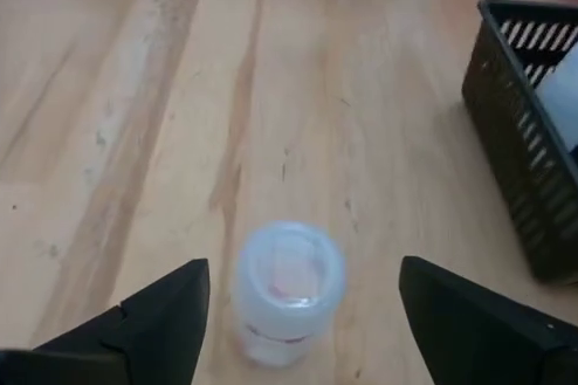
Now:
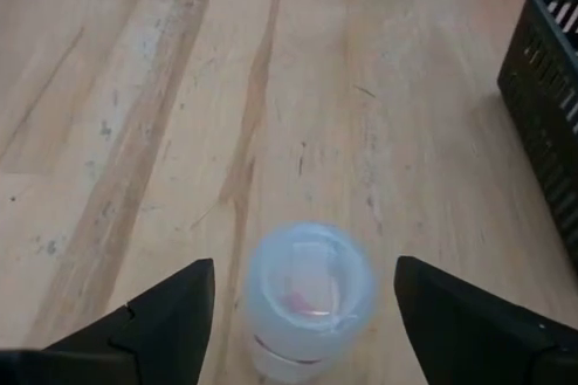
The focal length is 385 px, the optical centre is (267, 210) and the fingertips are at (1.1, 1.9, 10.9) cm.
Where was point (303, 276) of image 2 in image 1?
[287, 269]
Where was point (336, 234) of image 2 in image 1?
[315, 232]
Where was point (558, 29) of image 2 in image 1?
[509, 47]
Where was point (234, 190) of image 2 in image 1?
[223, 195]
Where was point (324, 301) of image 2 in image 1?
[305, 288]
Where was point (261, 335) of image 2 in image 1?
[251, 321]
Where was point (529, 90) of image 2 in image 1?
[487, 101]
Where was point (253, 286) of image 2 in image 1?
[243, 279]
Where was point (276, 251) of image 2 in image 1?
[263, 248]
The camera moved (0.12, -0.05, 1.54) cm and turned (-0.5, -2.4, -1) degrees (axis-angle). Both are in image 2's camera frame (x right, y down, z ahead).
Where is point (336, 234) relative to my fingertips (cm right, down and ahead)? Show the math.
Match in image 1: (315, 232)
Lens distortion: small
Without the rotation = (315, 232) rotated by (0.5, 2.4, 1) degrees = (331, 230)
Shift in x = 331 - 336 = -5 px, too small to triangulate
Depth ≈ 9.9 cm
Right of the camera = (x - centre x) · depth / focal length = (336 - 267) · 9.9 / 385 = 1.8 cm
Down from the camera = (y - centre y) · depth / focal length = (234 - 210) · 9.9 / 385 = 0.6 cm
Offset = (right, down, depth) - fingertips = (1.8, 0.6, 9.9) - (1.1, 1.9, 10.9) = (0.7, -1.3, -1.0) cm
Would closing now pinch that exact spot? maybe
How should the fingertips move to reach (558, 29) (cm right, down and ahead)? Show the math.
Match in image 1: (509, 47)
Lens distortion: small
Without the rotation = (509, 47) rotated by (0.5, 2.4, 1) degrees = (536, 43)
Shift in x = 536 - 558 = -22 px
Pixels from centre = 536 - 267 = 269 px
Depth = (focal length · move right - pixels from centre · move ahead) / shift = (385 · 0.12 - 269 · 1.54) / (-22) = (46.2 - 414.26) / (-22) = -368.06 / (-22) = 16.7 cm
Right of the camera ≈ 12.8 cm
Down from the camera ≈ -7.9 cm
Offset = (right, down, depth) - fingertips = (12.8, -7.9, 16.7) - (1.1, 1.9, 10.9) = (11.7, -9.8, 5.8) cm
Would closing now pinch that exact spot? no
